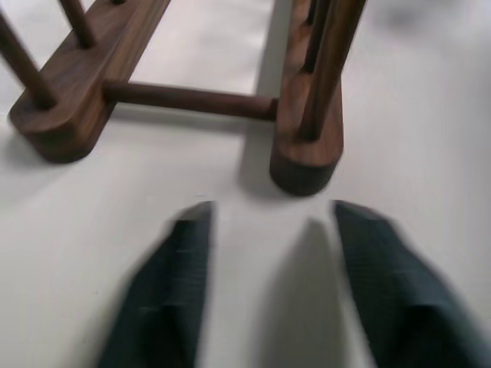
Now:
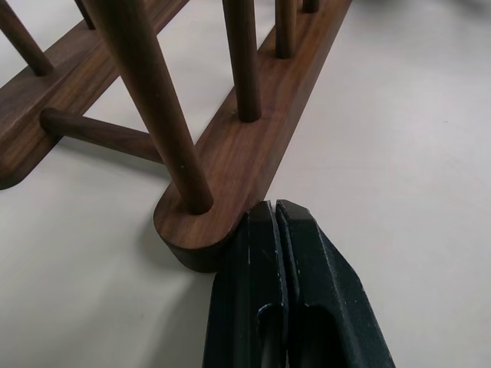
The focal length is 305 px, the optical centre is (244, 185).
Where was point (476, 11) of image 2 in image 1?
out of view
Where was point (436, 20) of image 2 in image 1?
out of view
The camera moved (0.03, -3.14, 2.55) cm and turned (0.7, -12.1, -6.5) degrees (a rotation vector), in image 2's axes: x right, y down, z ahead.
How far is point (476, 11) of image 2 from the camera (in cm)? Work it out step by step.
In image 1: out of view, so can't triangulate
Estimated depth ≈ 16.0 cm
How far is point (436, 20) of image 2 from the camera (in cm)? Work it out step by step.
In image 1: out of view, so can't triangulate
Estimated depth ≈ 15.9 cm
